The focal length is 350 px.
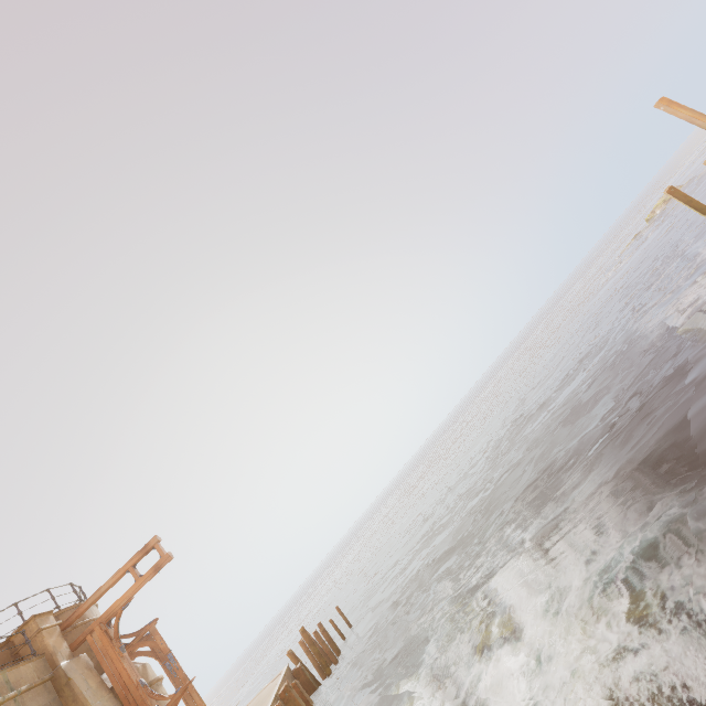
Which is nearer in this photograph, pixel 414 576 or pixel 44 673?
pixel 44 673

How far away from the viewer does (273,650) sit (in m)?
68.4

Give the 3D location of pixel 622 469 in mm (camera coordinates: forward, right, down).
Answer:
(9211, 7038, 3037)

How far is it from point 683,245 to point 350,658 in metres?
31.4

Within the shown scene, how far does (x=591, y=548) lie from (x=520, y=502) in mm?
6763

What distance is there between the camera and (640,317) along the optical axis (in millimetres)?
18781

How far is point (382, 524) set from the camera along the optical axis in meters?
67.2

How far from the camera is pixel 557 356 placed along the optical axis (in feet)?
110

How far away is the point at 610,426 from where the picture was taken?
38.8 ft

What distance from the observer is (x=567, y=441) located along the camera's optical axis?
1424 centimetres

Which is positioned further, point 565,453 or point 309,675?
point 309,675

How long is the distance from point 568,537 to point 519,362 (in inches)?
2887

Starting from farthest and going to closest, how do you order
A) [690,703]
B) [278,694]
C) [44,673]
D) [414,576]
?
[414,576] → [278,694] → [44,673] → [690,703]

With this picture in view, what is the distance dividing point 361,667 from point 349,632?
8.36 m

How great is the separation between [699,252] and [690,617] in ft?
69.5

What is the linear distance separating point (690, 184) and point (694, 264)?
3336 cm

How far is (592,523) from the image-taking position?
27.3ft

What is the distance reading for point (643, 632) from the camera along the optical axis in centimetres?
458

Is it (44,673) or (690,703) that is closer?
(690,703)

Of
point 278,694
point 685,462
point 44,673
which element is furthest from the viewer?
point 278,694

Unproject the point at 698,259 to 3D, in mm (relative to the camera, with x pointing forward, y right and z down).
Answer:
(17359, 17007, -4584)

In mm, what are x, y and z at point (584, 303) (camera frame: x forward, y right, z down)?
(49156, 32182, -6836)

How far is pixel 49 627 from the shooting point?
10.8m
